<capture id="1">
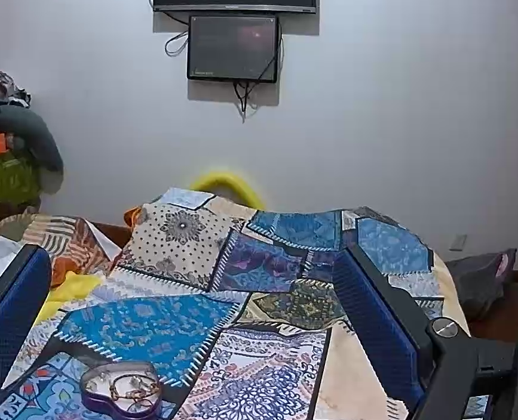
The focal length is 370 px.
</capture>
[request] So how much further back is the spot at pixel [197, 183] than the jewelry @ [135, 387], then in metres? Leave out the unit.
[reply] 1.35
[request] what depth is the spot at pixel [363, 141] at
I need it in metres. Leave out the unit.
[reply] 1.63
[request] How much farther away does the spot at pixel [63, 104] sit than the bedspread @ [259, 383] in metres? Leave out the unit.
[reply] 1.24
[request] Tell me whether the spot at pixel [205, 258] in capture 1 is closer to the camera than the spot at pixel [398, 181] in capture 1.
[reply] yes
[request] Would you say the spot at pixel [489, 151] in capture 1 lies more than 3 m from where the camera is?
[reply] no
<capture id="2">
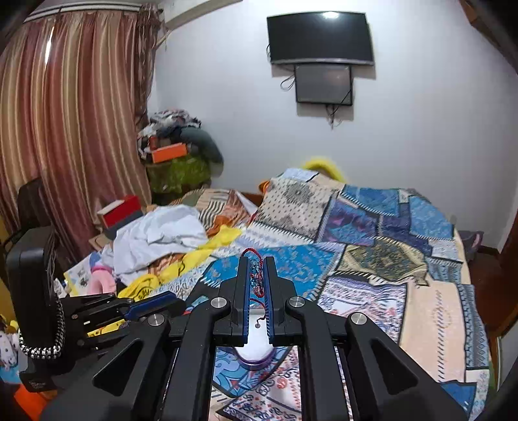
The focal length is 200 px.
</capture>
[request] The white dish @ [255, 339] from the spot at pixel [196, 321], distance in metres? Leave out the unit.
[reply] 0.24
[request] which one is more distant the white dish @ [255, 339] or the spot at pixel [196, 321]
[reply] white dish @ [255, 339]
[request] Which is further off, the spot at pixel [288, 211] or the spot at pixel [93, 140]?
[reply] spot at pixel [93, 140]
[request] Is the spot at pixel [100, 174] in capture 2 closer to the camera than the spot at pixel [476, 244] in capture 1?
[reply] yes
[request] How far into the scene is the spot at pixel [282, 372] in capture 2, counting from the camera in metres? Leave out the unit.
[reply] 0.20
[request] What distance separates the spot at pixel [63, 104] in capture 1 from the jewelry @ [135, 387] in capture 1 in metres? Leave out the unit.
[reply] 1.70
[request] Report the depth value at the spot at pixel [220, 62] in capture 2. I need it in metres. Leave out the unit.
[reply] 1.35
